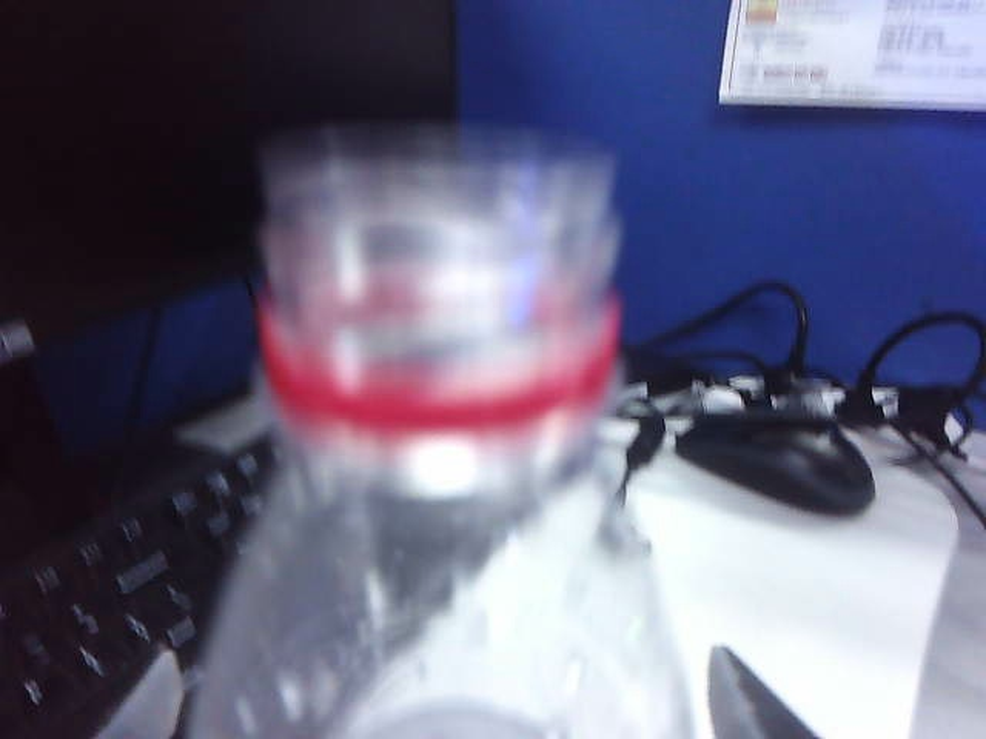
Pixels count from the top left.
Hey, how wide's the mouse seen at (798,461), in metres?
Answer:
Maybe 0.047m.
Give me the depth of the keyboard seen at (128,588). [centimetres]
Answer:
I'd say 28.4cm.
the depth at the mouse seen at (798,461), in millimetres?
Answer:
Estimated at 372mm.
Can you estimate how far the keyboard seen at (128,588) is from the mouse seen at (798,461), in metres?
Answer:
The distance is about 0.323m.
